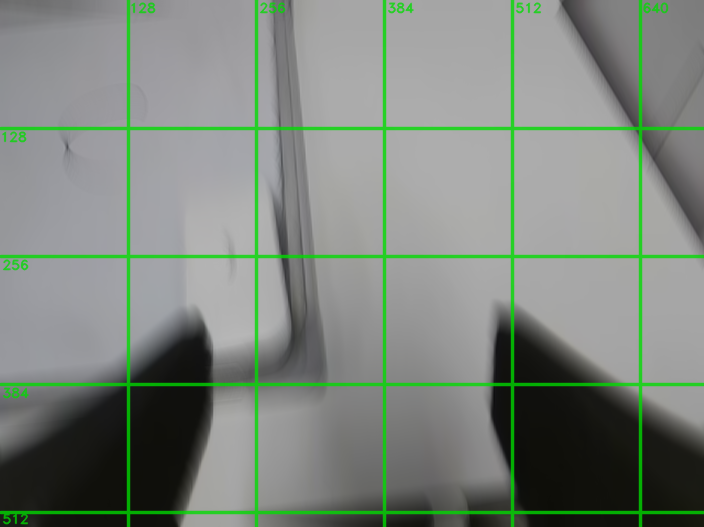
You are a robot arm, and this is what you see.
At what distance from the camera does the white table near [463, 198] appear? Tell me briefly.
15.1 in or so.
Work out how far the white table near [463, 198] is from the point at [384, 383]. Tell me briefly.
Best guess: 6.0 in.
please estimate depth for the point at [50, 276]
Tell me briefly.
Somewhere near 13.7 in.
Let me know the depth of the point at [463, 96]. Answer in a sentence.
I'd say 17.9 in.
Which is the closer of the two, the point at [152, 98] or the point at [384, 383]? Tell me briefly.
Looks like the point at [384, 383].
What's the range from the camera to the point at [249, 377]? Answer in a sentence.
It's roughly 11.4 in from the lens.
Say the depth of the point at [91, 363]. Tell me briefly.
12.1 in or so.
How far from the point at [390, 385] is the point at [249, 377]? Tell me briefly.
About 3.0 in apart.
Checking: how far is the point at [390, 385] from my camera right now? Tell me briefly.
Roughly 11.8 in.
